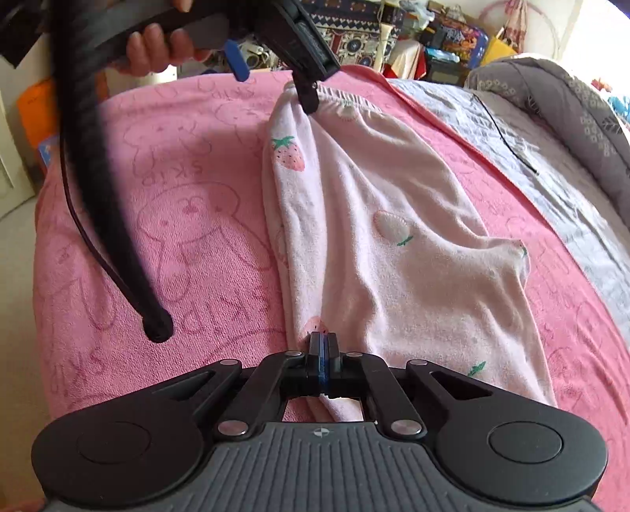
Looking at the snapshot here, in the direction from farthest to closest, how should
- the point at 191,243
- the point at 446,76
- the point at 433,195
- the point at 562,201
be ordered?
the point at 446,76 → the point at 562,201 → the point at 433,195 → the point at 191,243

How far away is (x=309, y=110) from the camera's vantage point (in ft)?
0.780

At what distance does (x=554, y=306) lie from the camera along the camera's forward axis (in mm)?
239

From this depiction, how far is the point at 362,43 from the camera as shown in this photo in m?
1.099

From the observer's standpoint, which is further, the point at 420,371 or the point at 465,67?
the point at 465,67

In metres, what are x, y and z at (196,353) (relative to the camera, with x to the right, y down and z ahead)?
(-0.073, 0.048, 0.156)

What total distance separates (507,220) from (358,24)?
1.285m

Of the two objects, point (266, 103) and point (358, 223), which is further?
point (266, 103)

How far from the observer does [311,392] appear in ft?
0.302

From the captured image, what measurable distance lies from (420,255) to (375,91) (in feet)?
1.103

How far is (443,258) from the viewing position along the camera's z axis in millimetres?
198

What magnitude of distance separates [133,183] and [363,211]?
199 millimetres

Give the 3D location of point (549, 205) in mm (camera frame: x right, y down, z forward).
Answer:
(374, -107, 366)

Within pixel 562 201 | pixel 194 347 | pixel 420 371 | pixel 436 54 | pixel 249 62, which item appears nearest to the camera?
pixel 420 371

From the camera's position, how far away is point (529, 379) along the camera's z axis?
166 millimetres

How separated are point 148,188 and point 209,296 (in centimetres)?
11.9

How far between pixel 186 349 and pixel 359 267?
0.391 ft

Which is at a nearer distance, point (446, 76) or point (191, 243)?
point (191, 243)

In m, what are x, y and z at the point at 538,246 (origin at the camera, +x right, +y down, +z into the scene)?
(0.265, -0.030, 0.288)

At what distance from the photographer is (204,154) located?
24.8 centimetres

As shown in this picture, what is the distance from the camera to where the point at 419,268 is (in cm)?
19.9

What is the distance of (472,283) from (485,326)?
0.032 m

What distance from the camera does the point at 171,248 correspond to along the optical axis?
18.8cm
